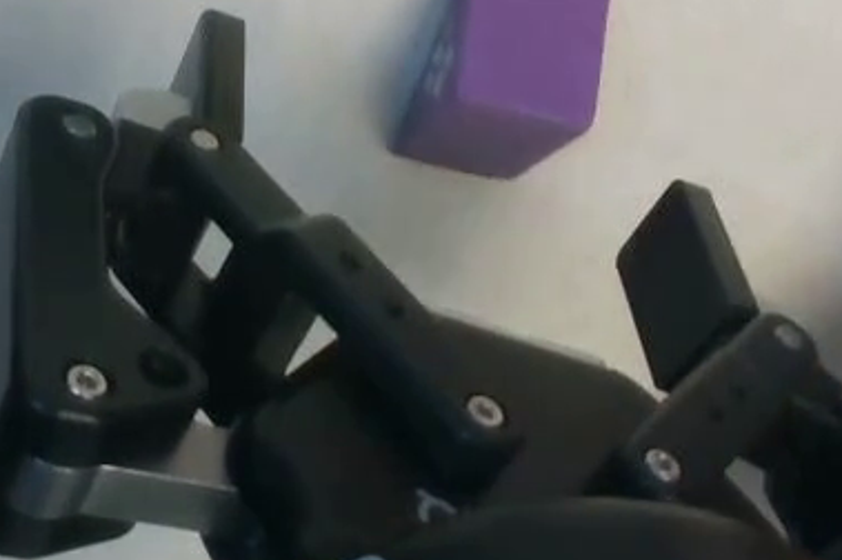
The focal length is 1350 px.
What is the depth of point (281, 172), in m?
0.310
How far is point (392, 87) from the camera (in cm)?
29.7
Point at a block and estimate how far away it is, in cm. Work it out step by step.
Pixel: (512, 65)
Edges: (441, 21), (597, 79)
Size in the image = √((597 - 441)² + (79 - 21)²) = 166 px
Real size ≈ 3.4 cm
Depth = focal length · real size / size in the image = 1350 · 3.4 / 166 = 27.7 cm
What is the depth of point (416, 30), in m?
0.290
